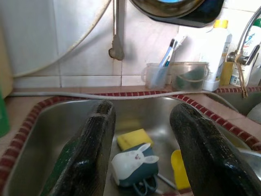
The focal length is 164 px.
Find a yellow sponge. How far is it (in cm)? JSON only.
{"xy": [132, 139], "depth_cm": 47.9}
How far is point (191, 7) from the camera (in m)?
0.468
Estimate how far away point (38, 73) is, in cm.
45.5
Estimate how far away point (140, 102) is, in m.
0.489
